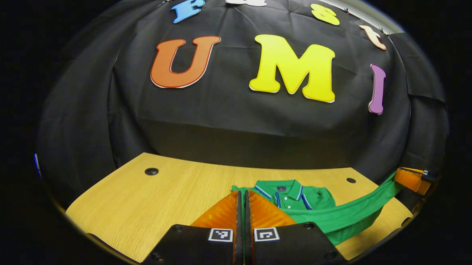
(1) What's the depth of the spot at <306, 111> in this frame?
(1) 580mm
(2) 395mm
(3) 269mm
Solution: 2
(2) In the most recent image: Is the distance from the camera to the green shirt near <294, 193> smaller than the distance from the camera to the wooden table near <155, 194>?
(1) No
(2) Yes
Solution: 1
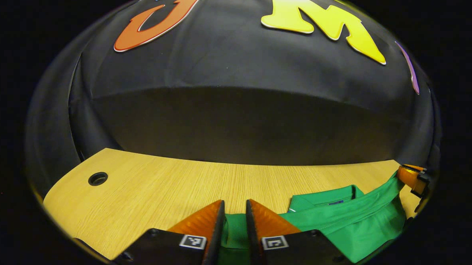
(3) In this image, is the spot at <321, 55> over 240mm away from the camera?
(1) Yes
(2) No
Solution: 2
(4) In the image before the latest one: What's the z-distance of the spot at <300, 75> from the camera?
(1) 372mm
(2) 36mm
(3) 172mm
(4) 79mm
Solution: 1
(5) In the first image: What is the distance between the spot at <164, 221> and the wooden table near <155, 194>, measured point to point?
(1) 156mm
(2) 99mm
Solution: 2
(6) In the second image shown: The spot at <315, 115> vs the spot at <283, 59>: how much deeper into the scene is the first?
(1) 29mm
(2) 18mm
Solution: 1
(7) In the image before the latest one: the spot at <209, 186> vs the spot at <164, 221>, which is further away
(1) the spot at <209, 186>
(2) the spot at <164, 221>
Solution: 1
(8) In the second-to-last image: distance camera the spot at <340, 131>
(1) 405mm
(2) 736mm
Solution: 1
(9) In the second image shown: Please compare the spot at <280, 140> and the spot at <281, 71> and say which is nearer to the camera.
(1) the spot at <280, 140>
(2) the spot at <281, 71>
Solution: 2
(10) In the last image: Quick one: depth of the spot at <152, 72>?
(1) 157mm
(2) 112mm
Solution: 1
